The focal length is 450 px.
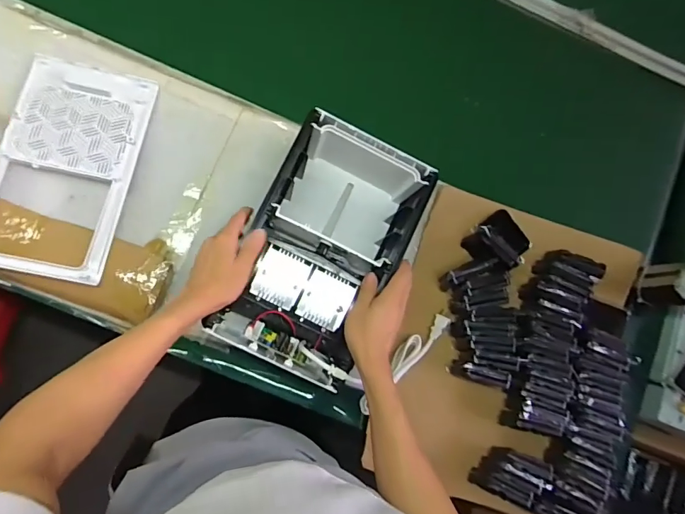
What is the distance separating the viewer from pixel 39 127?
27.21 inches

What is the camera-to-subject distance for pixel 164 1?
0.896 meters

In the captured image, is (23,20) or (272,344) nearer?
(272,344)

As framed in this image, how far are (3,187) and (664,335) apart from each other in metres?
1.133

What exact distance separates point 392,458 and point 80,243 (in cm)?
55.4

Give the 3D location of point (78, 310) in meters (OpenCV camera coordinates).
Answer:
(-0.412, 0.083, 0.683)

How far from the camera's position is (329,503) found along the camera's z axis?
1.096 feet

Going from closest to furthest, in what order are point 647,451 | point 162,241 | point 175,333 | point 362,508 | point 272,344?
1. point 362,508
2. point 175,333
3. point 272,344
4. point 162,241
5. point 647,451

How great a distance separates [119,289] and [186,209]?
0.164 m

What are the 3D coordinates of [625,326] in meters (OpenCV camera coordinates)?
(0.478, 0.118, 0.779)

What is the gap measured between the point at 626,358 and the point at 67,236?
910mm

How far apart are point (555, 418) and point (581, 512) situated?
0.471ft

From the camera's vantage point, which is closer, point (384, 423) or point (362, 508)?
point (362, 508)

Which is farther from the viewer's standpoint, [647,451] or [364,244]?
[647,451]

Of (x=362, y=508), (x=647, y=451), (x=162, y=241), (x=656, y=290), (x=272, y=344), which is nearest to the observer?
(x=362, y=508)

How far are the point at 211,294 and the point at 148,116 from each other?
0.369 meters

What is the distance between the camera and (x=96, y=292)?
26.07 inches

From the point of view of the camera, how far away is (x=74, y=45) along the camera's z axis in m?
0.726

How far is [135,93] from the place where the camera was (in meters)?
0.733

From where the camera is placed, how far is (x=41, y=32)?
2.358 ft

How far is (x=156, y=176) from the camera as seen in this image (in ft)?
2.364

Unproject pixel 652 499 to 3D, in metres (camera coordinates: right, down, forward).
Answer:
(0.645, 0.505, 0.960)

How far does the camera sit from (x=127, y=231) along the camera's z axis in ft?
2.267
